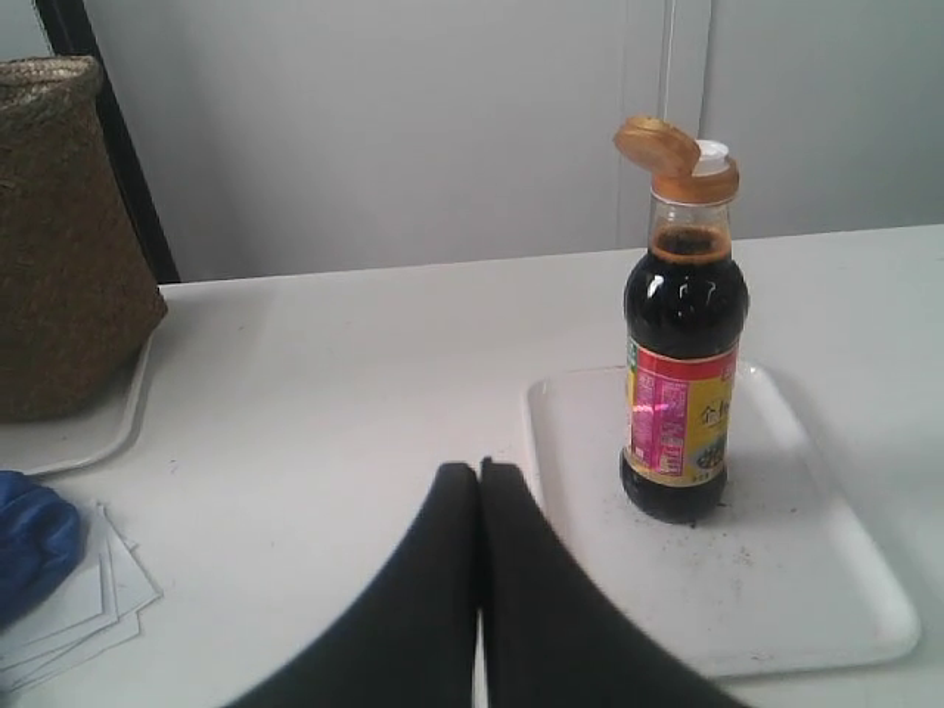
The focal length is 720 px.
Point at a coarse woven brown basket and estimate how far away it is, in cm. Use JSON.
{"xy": [65, 235], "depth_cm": 54.9}
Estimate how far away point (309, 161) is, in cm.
112.0
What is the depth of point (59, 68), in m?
0.59
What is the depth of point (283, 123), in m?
1.09
